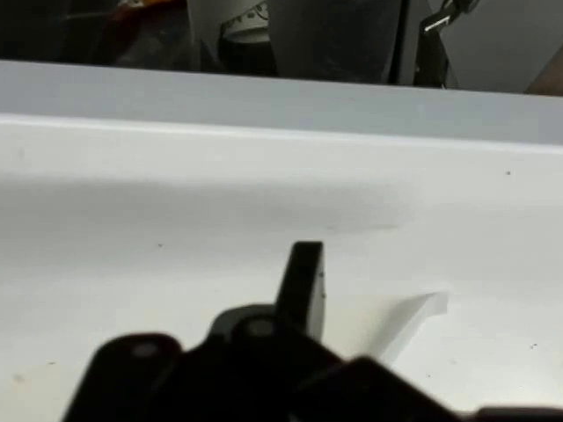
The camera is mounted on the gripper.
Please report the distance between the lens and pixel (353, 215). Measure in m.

0.248 meters

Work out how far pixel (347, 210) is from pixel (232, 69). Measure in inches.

20.2 inches

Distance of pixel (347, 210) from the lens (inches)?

9.7 inches

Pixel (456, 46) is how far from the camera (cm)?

34.8 centimeters

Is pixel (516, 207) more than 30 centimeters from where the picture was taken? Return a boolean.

false

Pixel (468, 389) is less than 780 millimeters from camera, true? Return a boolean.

true

